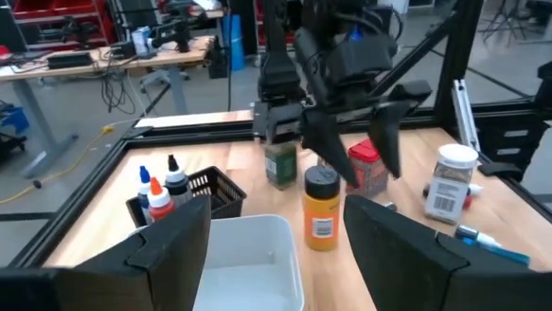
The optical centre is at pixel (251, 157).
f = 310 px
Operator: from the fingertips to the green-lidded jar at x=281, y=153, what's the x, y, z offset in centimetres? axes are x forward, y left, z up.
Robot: 39.6, -3.9, 2.6
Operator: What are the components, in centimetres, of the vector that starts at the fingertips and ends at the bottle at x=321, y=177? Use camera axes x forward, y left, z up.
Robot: 26.0, -7.4, -0.6
